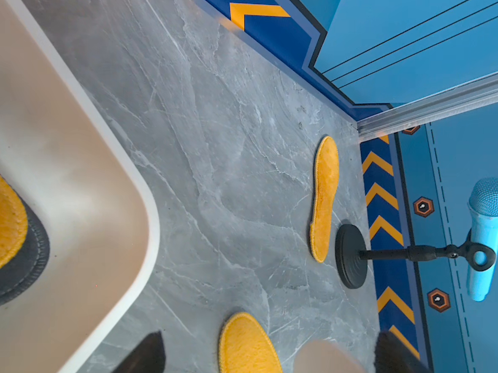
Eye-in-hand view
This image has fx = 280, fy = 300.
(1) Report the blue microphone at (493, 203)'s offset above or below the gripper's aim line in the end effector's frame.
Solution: down 8.6 centimetres
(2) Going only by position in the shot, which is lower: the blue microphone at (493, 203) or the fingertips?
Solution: the fingertips
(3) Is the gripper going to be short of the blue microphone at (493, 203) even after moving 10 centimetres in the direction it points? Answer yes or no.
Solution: yes
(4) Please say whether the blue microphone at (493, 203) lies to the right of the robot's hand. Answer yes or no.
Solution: yes
